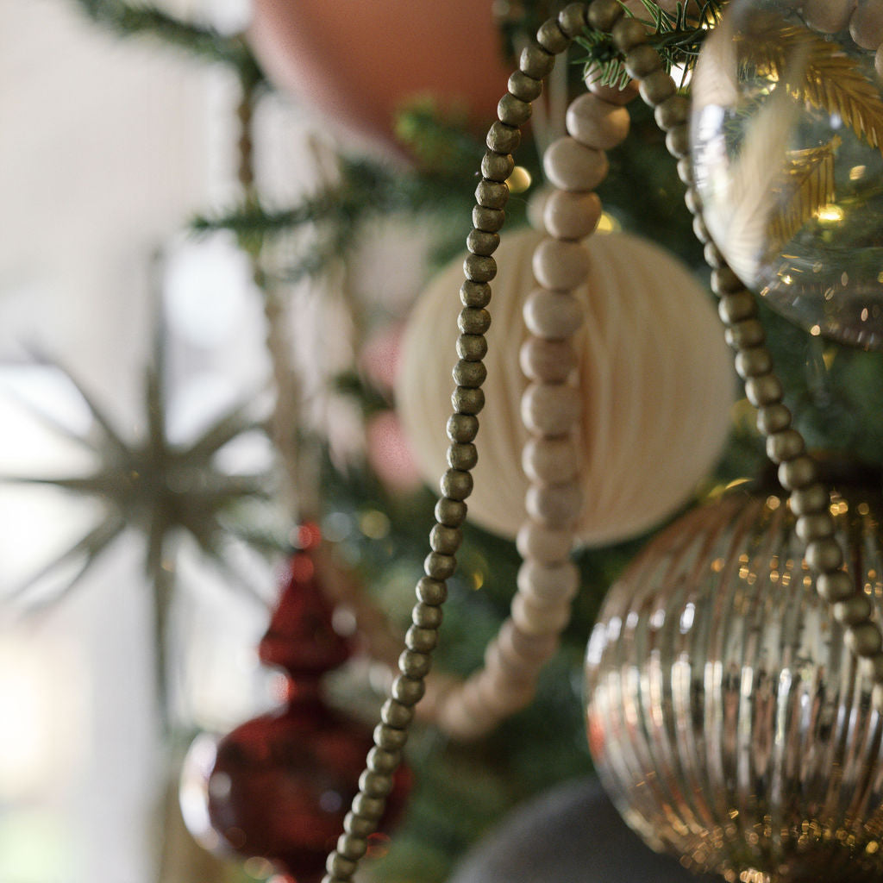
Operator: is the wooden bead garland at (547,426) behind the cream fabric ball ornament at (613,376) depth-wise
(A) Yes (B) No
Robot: (B)
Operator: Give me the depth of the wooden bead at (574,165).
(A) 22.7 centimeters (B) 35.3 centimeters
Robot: (B)
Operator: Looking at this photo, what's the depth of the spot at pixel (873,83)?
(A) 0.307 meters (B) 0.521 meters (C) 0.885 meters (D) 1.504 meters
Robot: (A)
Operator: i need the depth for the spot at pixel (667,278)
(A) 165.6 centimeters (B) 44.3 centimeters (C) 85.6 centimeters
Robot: (B)
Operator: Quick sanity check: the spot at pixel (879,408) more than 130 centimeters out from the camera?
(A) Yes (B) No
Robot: (B)
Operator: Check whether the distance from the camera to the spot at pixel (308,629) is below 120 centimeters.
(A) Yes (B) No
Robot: (A)
